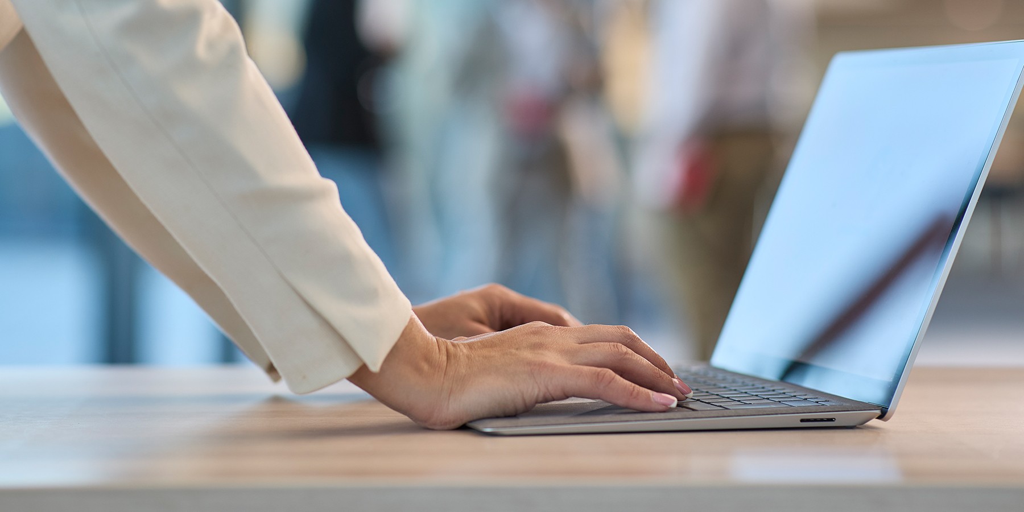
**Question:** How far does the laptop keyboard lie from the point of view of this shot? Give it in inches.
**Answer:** 32.7 inches

